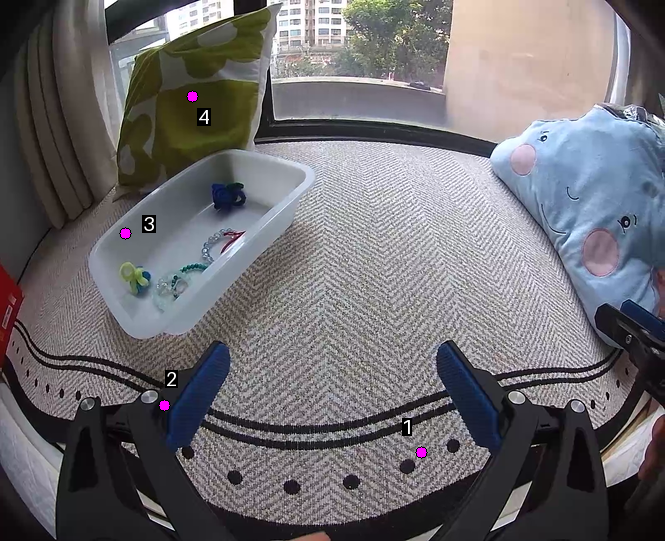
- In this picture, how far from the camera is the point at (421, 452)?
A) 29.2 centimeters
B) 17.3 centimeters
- B) 17.3 centimeters
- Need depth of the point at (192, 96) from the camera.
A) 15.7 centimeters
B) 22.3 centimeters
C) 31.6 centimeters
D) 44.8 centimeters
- C) 31.6 centimeters
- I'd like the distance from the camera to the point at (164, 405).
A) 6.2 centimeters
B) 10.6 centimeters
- A) 6.2 centimeters
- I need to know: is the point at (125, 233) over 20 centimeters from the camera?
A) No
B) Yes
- B) Yes
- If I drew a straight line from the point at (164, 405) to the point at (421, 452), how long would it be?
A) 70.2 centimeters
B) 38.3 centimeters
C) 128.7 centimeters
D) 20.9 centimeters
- D) 20.9 centimeters
